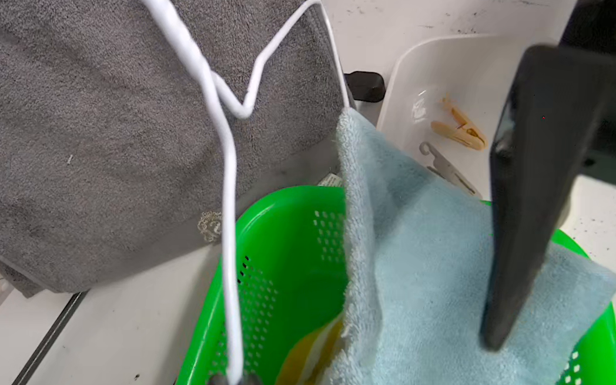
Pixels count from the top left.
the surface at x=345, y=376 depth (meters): 0.182
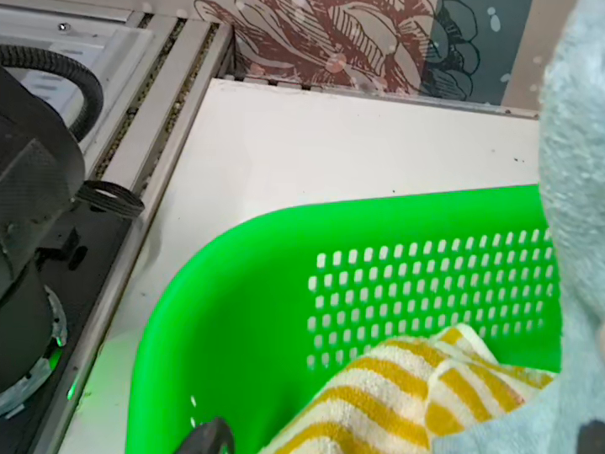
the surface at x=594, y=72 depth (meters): 0.107
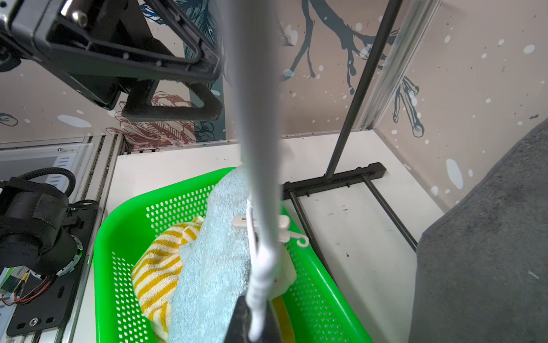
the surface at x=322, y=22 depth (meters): 0.541
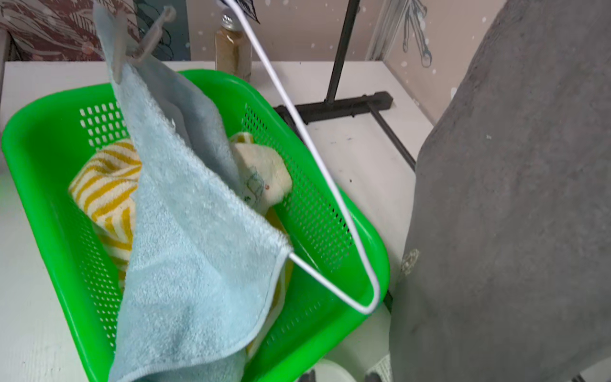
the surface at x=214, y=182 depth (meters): 0.235
